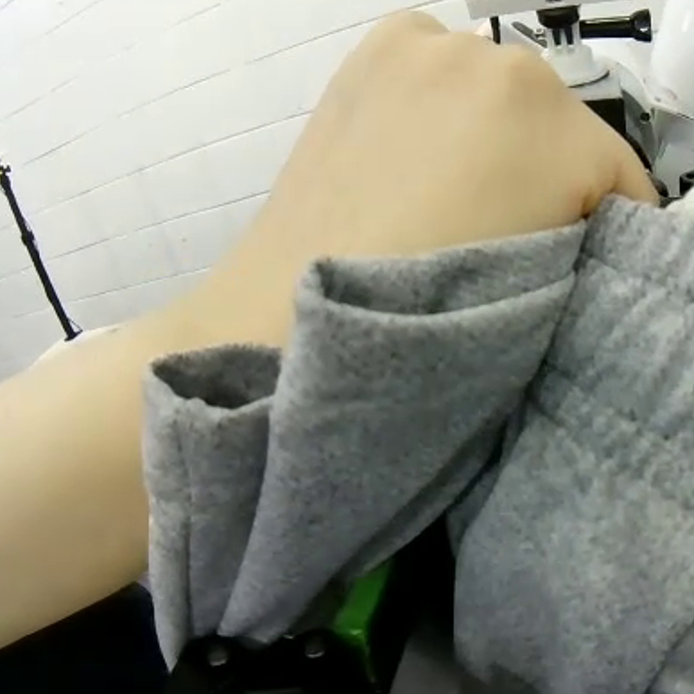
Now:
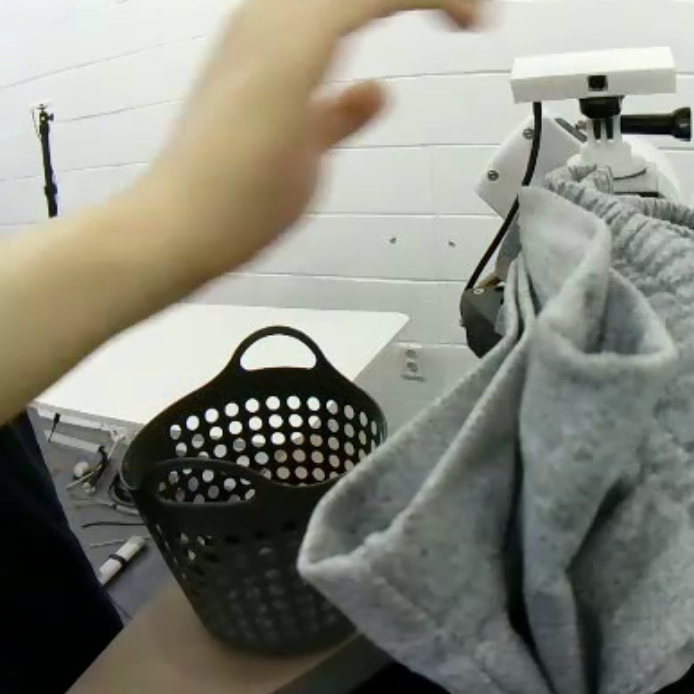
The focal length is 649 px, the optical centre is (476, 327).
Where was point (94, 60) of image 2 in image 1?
[35, 98]
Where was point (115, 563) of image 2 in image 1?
hidden
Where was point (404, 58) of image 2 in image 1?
[336, 13]
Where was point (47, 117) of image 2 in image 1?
[4, 170]
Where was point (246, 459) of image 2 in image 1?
hidden
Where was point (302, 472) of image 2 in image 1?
hidden
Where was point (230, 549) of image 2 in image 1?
hidden
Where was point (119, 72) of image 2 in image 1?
[63, 103]
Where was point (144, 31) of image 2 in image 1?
[76, 56]
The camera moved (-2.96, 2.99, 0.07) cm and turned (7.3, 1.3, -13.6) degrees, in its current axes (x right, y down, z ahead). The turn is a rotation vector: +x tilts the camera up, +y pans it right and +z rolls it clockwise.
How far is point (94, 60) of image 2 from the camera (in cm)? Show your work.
Same point in image 1: (35, 98)
Lens distortion: too large to triangulate
Depth by eye ≈ 183.4 cm
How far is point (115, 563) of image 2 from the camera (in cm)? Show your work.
Same point in image 1: hidden, so can't triangulate
Depth by eye ≈ 168.7 cm
